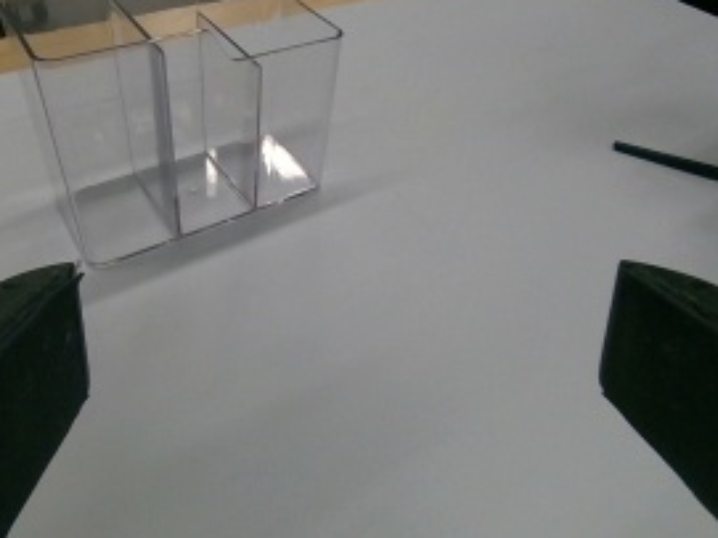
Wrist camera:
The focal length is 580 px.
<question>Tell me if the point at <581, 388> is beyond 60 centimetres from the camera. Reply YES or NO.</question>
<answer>NO</answer>
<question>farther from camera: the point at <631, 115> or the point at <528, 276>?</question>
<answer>the point at <631, 115></answer>
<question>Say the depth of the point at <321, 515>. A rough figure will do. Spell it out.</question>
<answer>nineteen centimetres</answer>
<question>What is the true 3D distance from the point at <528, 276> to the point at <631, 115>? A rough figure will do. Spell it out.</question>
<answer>nineteen centimetres</answer>
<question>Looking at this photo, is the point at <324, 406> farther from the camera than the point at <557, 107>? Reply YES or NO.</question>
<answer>NO</answer>
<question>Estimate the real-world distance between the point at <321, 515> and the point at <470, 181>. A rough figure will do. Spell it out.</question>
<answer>twenty centimetres</answer>
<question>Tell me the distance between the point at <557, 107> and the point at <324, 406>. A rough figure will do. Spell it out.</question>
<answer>twenty-eight centimetres</answer>
